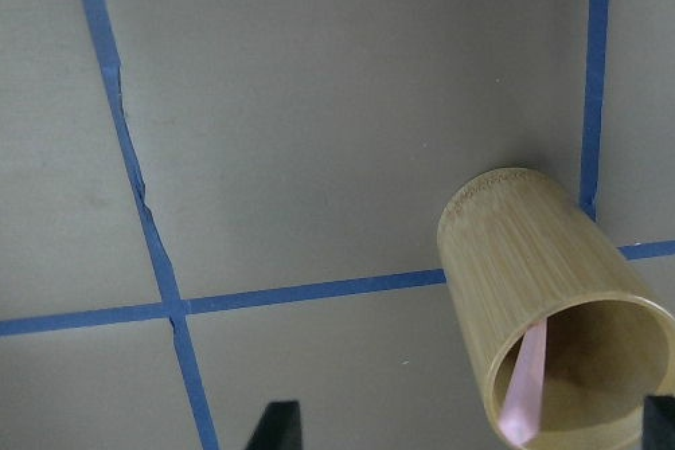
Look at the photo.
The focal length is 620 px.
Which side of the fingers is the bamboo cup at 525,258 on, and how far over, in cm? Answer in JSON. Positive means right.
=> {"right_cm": 3.0}
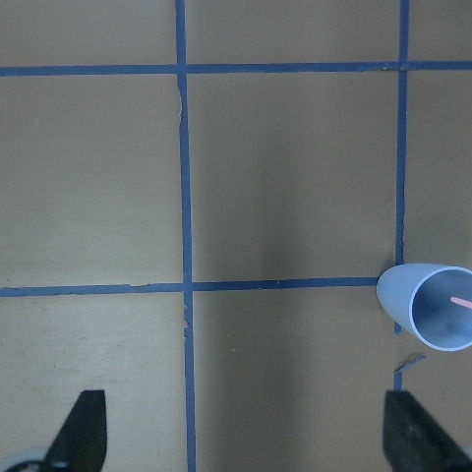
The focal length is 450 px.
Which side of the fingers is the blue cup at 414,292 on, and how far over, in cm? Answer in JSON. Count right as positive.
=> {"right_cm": 18.1}
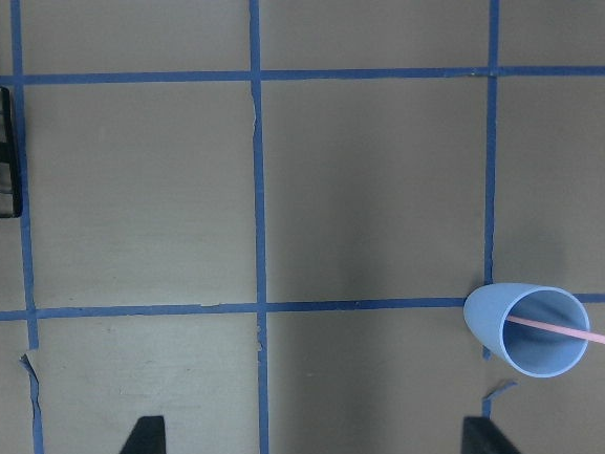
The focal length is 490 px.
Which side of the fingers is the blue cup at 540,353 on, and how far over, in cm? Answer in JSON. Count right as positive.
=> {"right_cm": 23.8}
